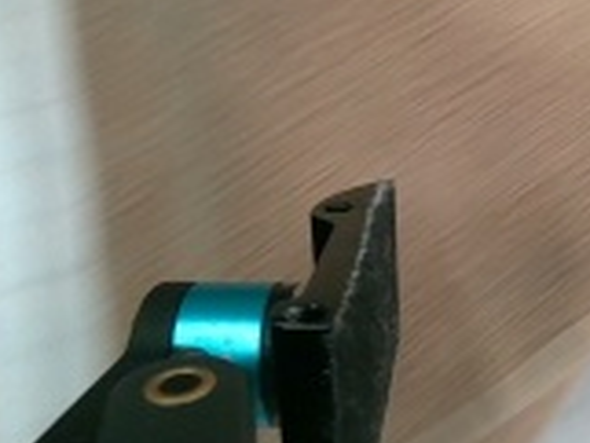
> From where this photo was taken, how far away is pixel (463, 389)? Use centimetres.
17.1 cm
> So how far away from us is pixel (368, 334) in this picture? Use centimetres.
8.8 cm
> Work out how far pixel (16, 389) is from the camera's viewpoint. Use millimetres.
207 mm
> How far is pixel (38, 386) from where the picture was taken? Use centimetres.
20.7 cm
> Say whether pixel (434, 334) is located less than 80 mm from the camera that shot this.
Nope
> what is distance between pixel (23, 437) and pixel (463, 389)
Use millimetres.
103 mm
